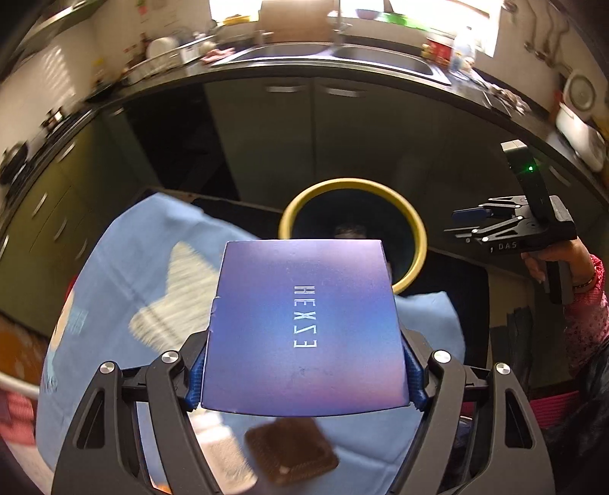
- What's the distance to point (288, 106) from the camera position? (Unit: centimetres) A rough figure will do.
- About 65 cm.
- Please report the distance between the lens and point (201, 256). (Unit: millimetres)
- About 281 mm.
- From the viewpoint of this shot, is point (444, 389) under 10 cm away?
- Yes.
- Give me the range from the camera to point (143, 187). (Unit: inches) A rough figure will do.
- About 53 in.
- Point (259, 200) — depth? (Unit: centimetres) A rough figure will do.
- About 114 cm.
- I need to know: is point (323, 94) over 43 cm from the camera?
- Yes.
